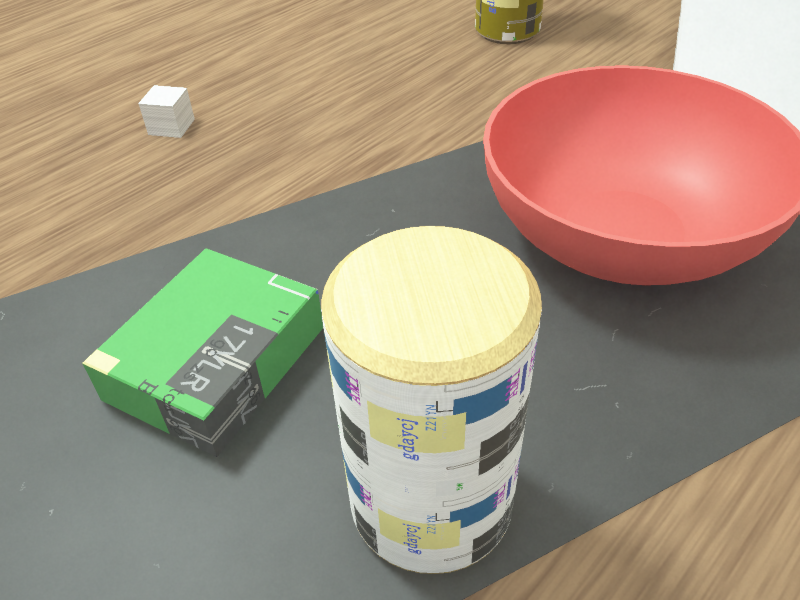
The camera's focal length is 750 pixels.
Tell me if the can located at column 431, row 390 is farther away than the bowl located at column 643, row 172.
no
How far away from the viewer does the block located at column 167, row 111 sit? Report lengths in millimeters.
It's roughly 499 mm from the lens.
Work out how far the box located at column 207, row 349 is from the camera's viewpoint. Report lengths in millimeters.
It's about 333 mm away.
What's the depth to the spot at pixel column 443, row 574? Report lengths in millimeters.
It's roughly 286 mm from the lens.
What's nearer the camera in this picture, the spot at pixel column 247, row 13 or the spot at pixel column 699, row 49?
The spot at pixel column 699, row 49 is nearer.
